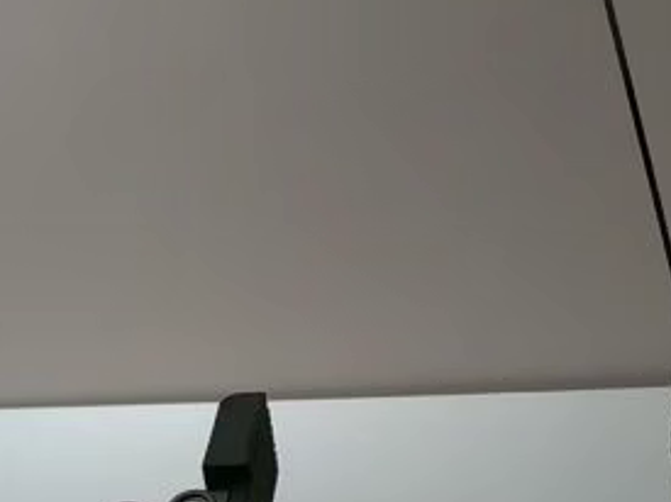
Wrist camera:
For this image, is the camera closer to pixel (342,318) or not, when compared with pixel (528,135)?
No.
What's the z-distance of pixel (179,113) from the camera? (Unit: inches) Tell me briefly.
26.4 in, roughly.
Tell me the distance from the camera to pixel (564,442). (Unit: inches) Tell me briefly.
About 22.5 in.
How far does pixel (186,147) lie from the point of view of this shot? (Unit: inches) Tell me briefly.
Somewhere near 26.9 in.
Along the viewing direction, how far away is pixel (196,315)? (Unit: inches) Tell me briefly.
29.7 in or so.
how far is it pixel (71,322) to pixel (564,442)
(Unit: inches) Answer in a sentence.
The distance is about 16.9 in.
Calculate the distance from pixel (342,318) to pixel (528,135). (Unit: inches) Tell me briefly.
About 8.1 in.
Report the point-to-point distance between pixel (179,113) and pixel (196,315). (Unit: inches) Answer in a sentence.
It comes to 6.6 in.
